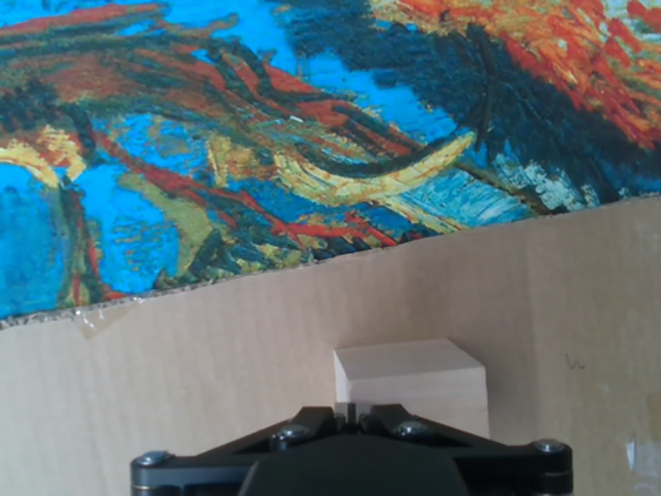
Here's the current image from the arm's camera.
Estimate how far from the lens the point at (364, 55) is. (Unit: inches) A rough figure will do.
The point at (364, 55) sits about 12 in away.

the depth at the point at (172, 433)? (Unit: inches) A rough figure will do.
12 in or so.

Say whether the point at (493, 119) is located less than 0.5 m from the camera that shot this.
yes

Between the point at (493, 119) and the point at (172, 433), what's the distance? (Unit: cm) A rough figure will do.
Estimated: 22 cm.

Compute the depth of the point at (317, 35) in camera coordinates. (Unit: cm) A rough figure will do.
Roughly 31 cm from the viewpoint.

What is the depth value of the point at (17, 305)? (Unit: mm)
It's 301 mm away.

